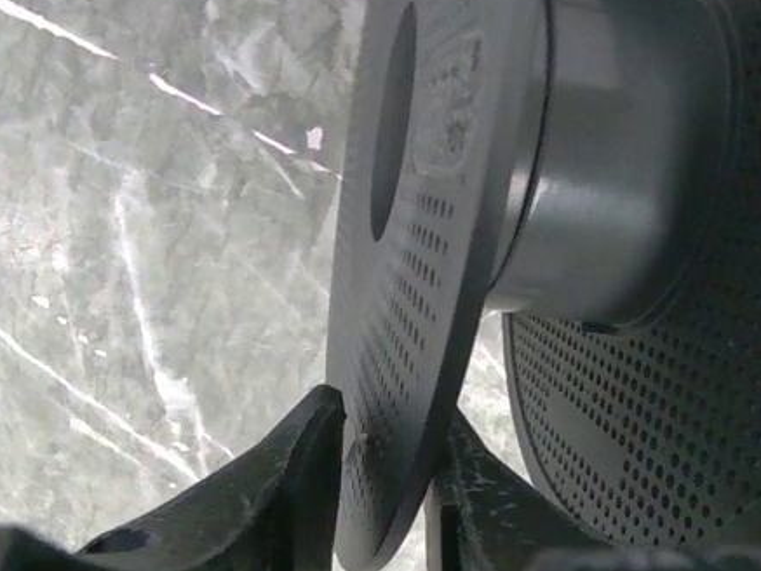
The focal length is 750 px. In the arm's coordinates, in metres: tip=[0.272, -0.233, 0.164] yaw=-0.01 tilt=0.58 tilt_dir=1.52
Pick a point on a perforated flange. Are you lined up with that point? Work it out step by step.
Perforated flange: at (458, 112)
Going straight down, the gripper lands at: (381, 401)
Offset right in the picture ~ 0.010 m
Offset up in the picture ~ 0.057 m
Picture right, in the arm's axes = (cos(yaw), sin(yaw)) = (cos(-0.01), sin(-0.01)) = (1.000, -0.010)
Picture up, in the arm's axes = (-sin(yaw), cos(yaw)) = (0.010, 1.000)
Move = offset right * picture right + offset up * picture up = 0.010 * (1.000, -0.010) + 0.057 * (0.010, 1.000) = (0.011, 0.057) m
Goal = tip + move = (0.272, -0.233) + (0.011, 0.057) = (0.283, -0.176) m
Distance to move = sqrt(0.011**2 + 0.057**2) = 0.058 m
Lined up (within 0.02 m)? 0.058 >= 0.02, so no
